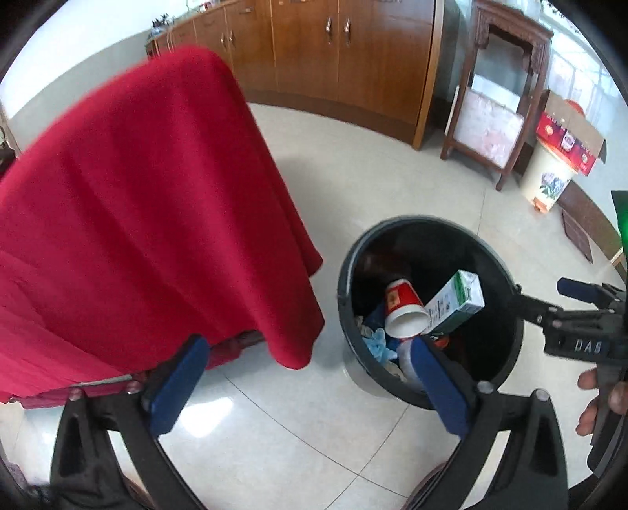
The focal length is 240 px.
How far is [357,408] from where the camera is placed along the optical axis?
0.37 meters

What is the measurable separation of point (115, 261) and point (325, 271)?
1.402 feet

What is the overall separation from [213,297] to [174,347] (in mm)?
119

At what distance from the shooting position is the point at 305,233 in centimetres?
25.2

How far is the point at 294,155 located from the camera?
2.629ft

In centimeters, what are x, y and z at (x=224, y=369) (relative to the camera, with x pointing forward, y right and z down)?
(41.2, -16.1, 19.4)

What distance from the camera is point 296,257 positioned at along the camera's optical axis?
22.8cm

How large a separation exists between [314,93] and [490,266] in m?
1.08

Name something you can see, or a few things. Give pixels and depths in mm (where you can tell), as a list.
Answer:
- black trash bin (396, 223): 285 mm
- red paper cup (400, 308): 346 mm
- blue glove (376, 341): 316 mm
- wooden stand (537, 60)
- cardboard box (568, 139)
- red tablecloth (137, 196): 123 mm

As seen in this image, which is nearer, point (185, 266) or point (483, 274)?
point (185, 266)

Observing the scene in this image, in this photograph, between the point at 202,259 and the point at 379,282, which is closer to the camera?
the point at 202,259

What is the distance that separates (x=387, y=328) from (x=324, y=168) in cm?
58.3

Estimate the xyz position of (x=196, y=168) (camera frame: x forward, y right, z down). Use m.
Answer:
(0.125, -0.068, -0.060)

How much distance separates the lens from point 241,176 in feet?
0.46

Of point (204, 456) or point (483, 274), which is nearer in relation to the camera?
point (483, 274)

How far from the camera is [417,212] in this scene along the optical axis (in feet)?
2.07

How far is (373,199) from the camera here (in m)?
0.66

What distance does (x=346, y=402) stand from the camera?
1.237 ft
